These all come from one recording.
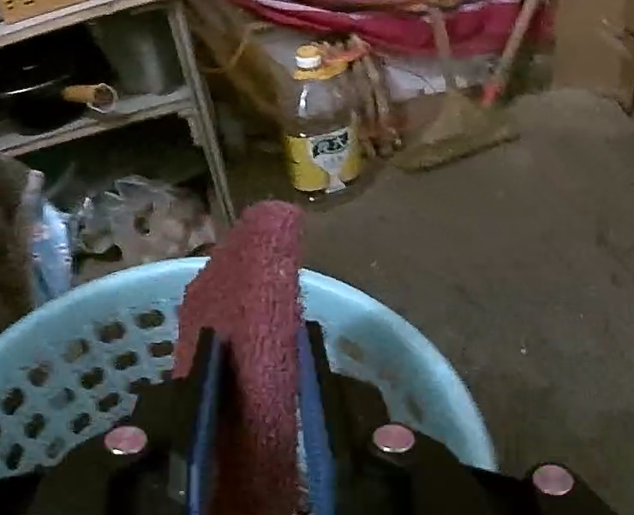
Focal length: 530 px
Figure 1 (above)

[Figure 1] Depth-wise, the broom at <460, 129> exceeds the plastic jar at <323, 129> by 6.9 inches.
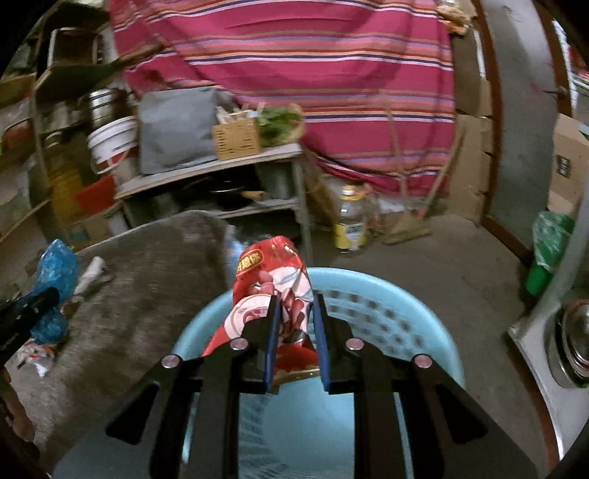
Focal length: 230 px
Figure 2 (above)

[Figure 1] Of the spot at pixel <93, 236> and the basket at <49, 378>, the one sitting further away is the spot at pixel <93, 236>.
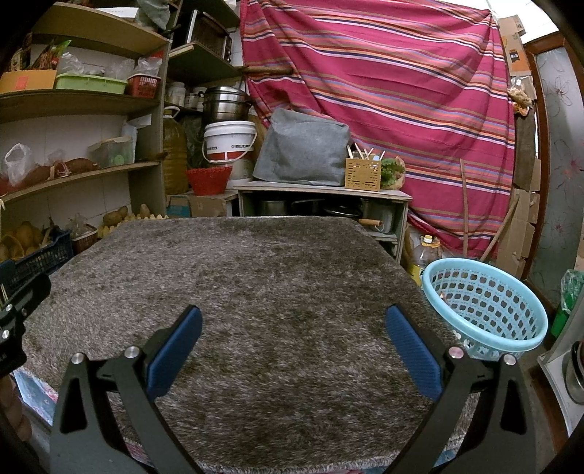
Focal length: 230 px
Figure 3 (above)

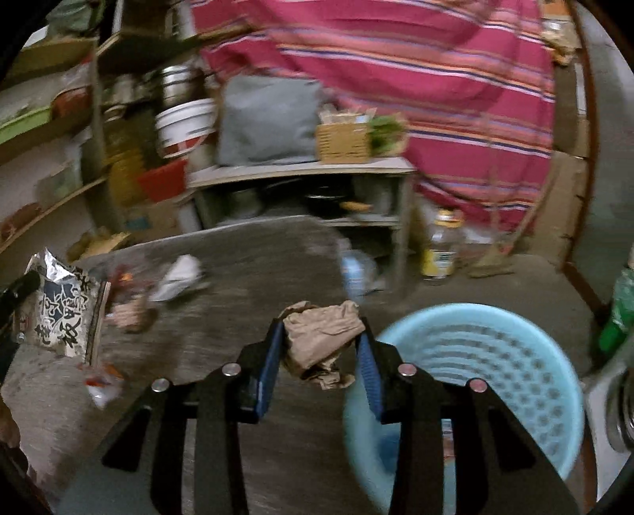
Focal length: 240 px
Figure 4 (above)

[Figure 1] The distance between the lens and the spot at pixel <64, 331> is 10.2 inches.
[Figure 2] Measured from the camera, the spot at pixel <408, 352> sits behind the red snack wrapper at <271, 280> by 2.7 inches.
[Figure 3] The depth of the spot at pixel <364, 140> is 45.1 inches.
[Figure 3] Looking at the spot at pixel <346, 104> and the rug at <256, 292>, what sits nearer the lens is the rug at <256, 292>.
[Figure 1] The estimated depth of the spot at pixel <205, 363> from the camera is 4.2 inches.
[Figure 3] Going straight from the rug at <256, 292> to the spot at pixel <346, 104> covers 47.3 inches.
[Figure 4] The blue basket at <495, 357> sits 9.4 inches from the camera.
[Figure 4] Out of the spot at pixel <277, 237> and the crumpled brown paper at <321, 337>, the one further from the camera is the spot at pixel <277, 237>.
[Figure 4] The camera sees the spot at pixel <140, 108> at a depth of 31.7 inches.
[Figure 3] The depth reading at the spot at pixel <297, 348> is 7.9 inches.
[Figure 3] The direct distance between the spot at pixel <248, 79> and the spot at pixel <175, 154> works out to 27.5 inches.
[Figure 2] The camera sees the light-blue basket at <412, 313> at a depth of 7.8 inches.
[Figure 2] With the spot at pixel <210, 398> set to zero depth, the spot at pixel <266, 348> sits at 1.1 inches.
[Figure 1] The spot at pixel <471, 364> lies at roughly 32.1 inches from the camera.
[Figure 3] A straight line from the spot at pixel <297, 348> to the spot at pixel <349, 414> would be 3.4 inches long.
